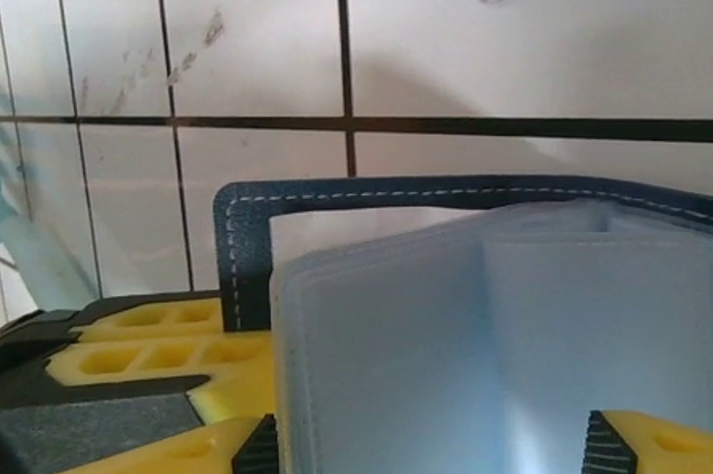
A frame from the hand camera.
how far do my fingers have to go to hit the stitched navy cover at pixel (388,196), each way
In centimeters, please.

My fingers reach the stitched navy cover at pixel (388,196) once I move 0.8 cm left, 2.0 cm up and 4.5 cm forward.

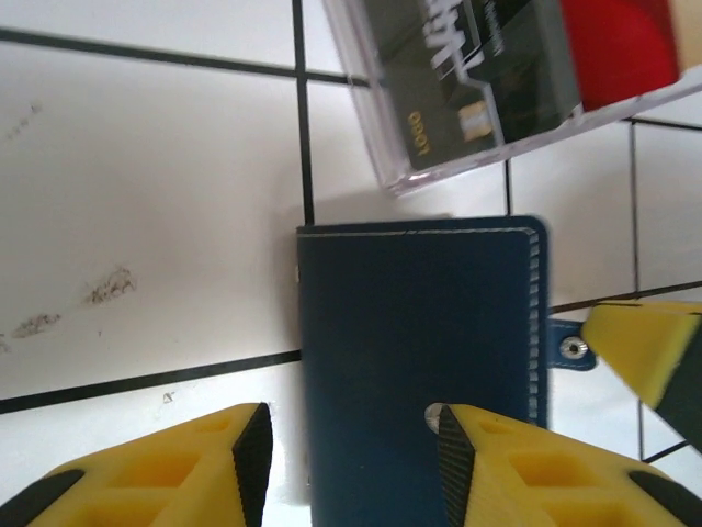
how far do my fingers have to go to hit the credit cards at pixel (483,66), each way
In centimeters, please.

My fingers reach the credit cards at pixel (483,66) once I move 4.2 cm right, 6.8 cm up and 8.7 cm forward.

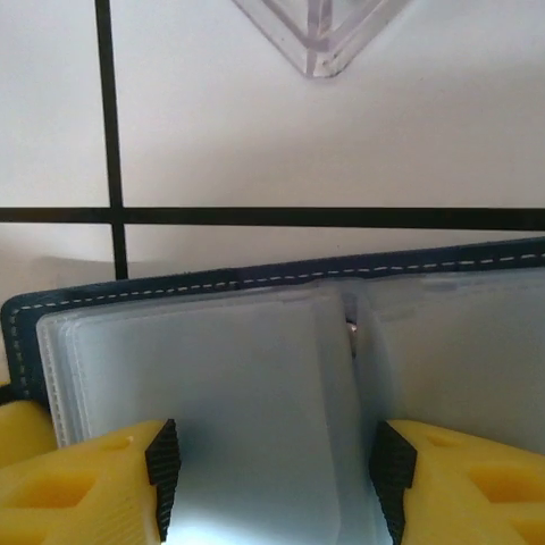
how far do my fingers have to go to hit the card holder at pixel (249,375), each way
In centimeters, please.

My fingers reach the card holder at pixel (249,375) once I move 0.6 cm left, 1.5 cm up and 0.3 cm forward.

